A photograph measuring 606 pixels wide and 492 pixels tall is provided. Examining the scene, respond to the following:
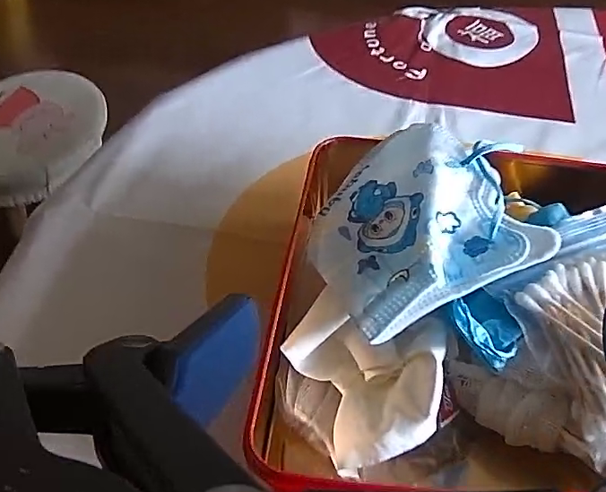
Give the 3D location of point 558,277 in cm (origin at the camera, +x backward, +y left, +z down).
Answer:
(-25.3, -10.0, 1.4)

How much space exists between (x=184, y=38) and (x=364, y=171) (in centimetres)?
128.1

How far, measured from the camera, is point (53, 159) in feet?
2.926

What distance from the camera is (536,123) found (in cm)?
44.2

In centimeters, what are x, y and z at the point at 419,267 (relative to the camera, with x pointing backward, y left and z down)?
(-25.2, -4.4, 0.8)

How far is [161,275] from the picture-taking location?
1.160 ft

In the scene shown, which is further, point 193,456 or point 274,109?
point 274,109

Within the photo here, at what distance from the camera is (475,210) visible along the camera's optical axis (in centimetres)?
27.7

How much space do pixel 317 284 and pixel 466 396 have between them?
8.1cm

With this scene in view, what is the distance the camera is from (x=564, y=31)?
53.4cm

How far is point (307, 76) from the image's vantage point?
0.482 metres

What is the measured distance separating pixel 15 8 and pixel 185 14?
490 millimetres

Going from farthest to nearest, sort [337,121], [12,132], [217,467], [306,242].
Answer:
[12,132] → [337,121] → [306,242] → [217,467]

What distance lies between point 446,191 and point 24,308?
0.740ft

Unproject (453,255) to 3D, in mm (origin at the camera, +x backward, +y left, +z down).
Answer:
(-263, -59, 4)

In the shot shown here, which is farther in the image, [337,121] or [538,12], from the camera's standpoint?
[538,12]

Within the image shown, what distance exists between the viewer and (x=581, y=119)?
44.5 centimetres

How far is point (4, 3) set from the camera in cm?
161.2

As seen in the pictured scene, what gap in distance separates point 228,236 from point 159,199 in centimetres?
5.3

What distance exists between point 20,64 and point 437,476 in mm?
1440

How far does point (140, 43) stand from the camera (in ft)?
4.805

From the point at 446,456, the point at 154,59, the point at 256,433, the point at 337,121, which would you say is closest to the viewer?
the point at 256,433

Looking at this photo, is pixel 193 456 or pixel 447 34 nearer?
pixel 193 456
